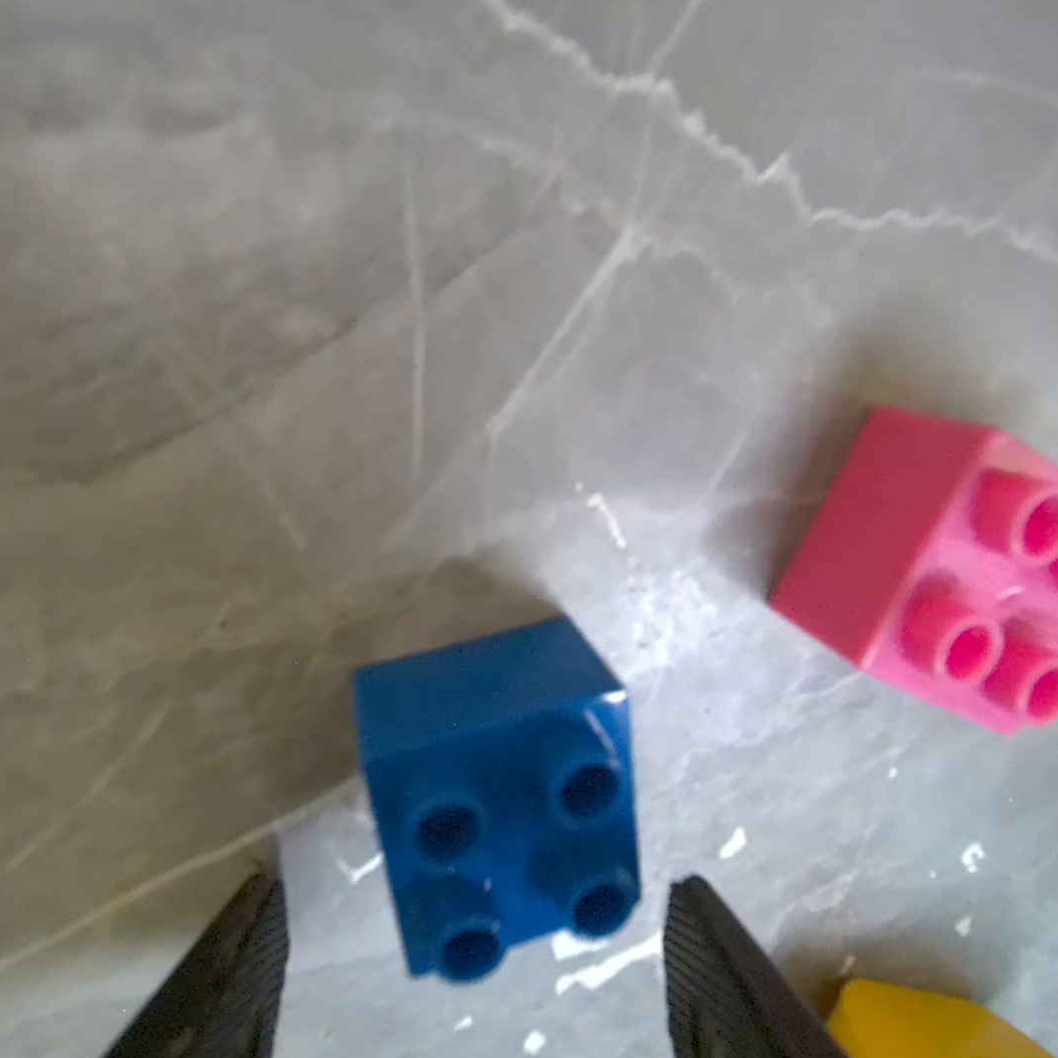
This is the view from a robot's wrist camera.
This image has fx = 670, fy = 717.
I need the width of the blue lego brick at (496, 722). Answer in cm. Format: JSON
Answer:
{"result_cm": 2.9}
distance from camera to the blue lego brick at (496, 722), in cm? Format: JSON
Answer:
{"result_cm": 7.4}
